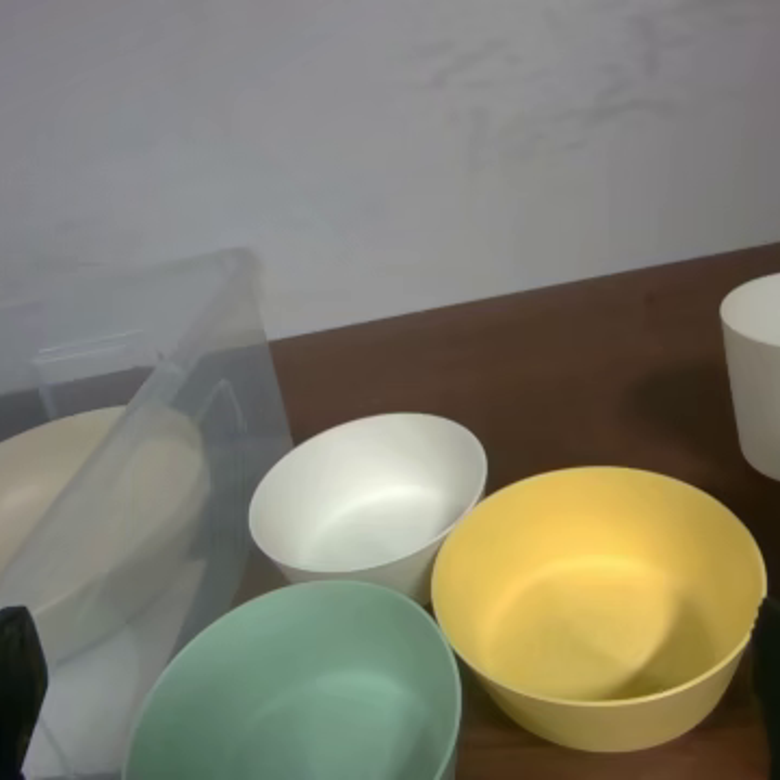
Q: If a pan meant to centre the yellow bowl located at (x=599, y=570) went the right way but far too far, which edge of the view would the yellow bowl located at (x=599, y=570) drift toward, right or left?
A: Left
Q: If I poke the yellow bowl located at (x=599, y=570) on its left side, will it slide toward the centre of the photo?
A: No
